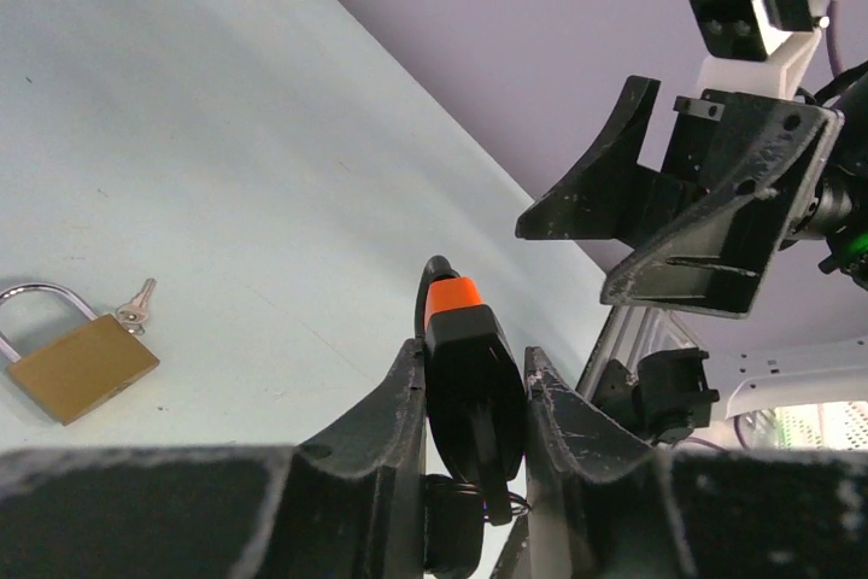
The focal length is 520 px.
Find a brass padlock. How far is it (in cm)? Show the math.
Location: (94, 361)
Edge pixels: (6, 290), (112, 396)
Apparent span = √((112 − 6)² + (396 − 290)²) = 150 px
Real span ≈ 10.5 cm
Distance = focal length × real span / apparent span = 520 × 10.5 / 150 = 36.4 cm
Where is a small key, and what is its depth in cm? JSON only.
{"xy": [134, 314], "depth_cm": 39.1}
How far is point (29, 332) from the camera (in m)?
0.350
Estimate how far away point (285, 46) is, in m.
0.646
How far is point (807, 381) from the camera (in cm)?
49.6
